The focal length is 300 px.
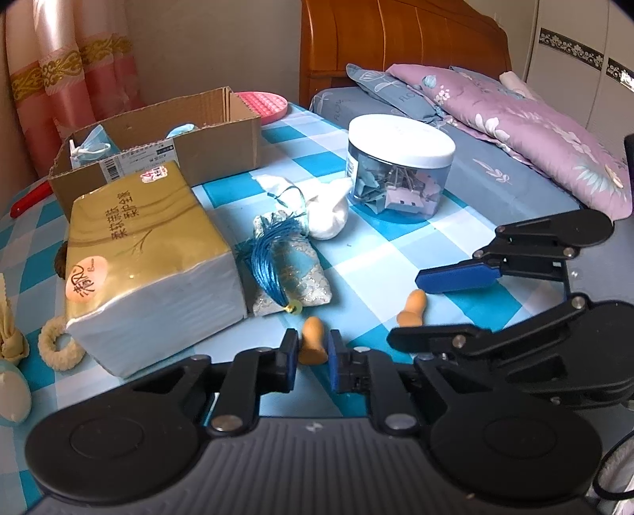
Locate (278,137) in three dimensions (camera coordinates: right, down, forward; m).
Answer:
(-0.048, -0.181, 0.384)

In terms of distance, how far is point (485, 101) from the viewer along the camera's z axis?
2.318 ft

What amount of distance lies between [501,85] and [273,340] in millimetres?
1587

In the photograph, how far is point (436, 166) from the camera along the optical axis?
0.215m

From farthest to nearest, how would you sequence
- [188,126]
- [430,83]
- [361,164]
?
[430,83] → [188,126] → [361,164]

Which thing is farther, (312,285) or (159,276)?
(312,285)

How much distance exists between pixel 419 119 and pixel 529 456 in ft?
3.213

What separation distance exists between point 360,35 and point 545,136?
0.819 metres

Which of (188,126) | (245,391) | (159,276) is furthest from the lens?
(188,126)

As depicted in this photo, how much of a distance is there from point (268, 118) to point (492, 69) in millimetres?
1896

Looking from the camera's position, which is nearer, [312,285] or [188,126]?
[312,285]

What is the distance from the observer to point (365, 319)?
18.3cm

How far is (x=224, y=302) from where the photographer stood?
0.156 metres

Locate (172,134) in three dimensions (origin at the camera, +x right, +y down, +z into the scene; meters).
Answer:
(-0.151, -0.141, 0.267)

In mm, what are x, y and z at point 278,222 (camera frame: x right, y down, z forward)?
(-23, -29, 192)

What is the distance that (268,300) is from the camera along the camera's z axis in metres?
0.175

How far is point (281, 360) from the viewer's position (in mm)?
111

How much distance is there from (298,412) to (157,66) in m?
1.169

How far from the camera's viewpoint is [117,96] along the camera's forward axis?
1.485ft

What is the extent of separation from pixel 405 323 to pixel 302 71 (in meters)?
1.163

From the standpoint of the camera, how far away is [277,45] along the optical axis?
961mm

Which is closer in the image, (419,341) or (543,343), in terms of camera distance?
(543,343)

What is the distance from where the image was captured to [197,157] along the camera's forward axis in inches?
10.37
